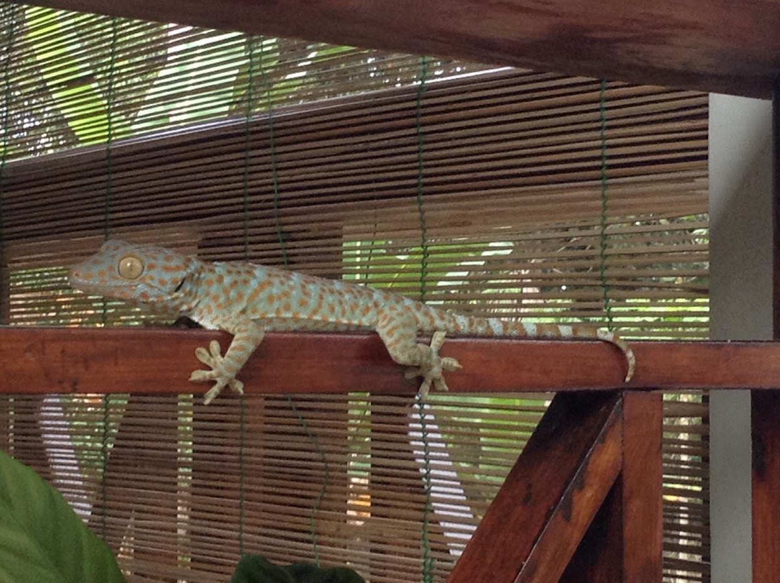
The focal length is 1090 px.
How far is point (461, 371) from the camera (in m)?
0.413
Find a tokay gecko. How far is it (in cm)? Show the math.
Position in the image: (292, 310)
Edges: (69, 276), (635, 361)
Span in the image = sqrt((635 - 69)^2 + (361 - 276)^2) = 572 px
Physical span: about 27.0 cm
Depth = focal length * physical span / span in the image = 1090 * 27.0 / 572 = 51.5 cm
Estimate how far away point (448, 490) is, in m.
0.705
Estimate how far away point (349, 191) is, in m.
0.727
